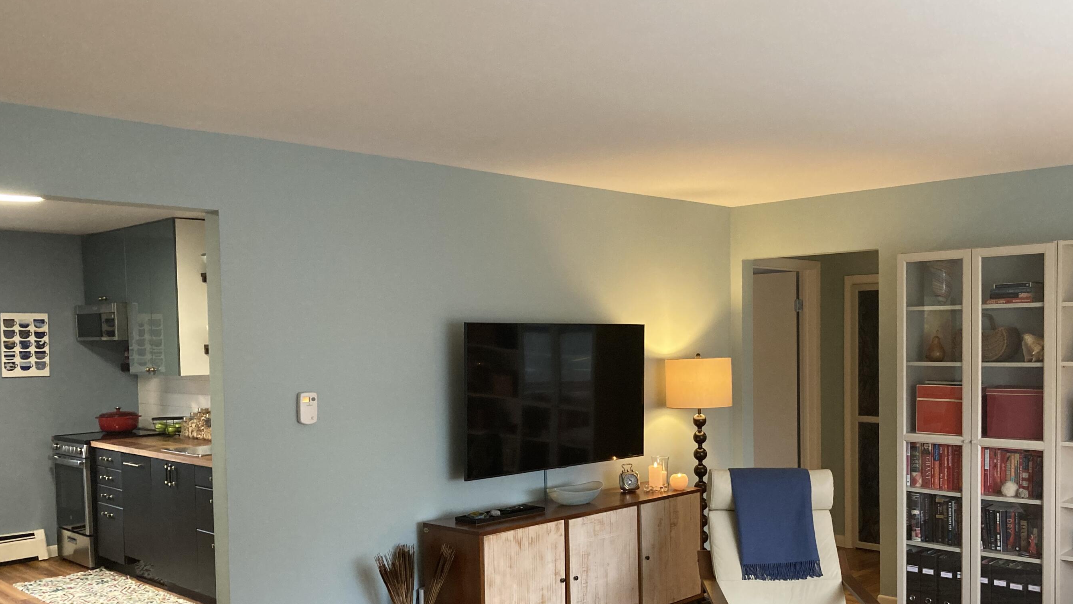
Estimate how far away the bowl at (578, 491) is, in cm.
491.7
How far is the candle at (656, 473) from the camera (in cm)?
533.1
